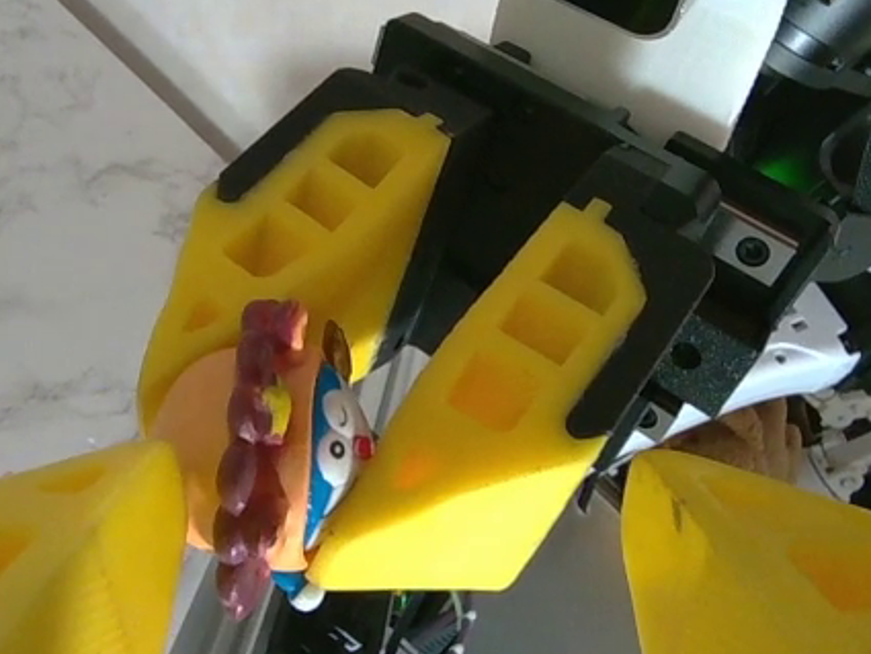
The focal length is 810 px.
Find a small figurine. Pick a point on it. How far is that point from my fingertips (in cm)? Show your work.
Where the fingertips would meet: pixel (407, 488), depth ≈ 9.5 cm
Small figurine: pixel (271, 458), depth ≈ 9.1 cm
Ahead = object depth - fingertip depth = 9.1 - 9.5 = -0.4 cm
Right of the fingertips ≈ -1.5 cm
Down from the fingertips ≈ -0.5 cm
Straight-line distance = √(ahead² + right² + down²) = √((-0.4)² + (-1.5)² + (-0.5)²) = 1.6 cm
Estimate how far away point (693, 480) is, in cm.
8.0
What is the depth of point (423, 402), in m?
0.107
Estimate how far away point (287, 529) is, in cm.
9.2
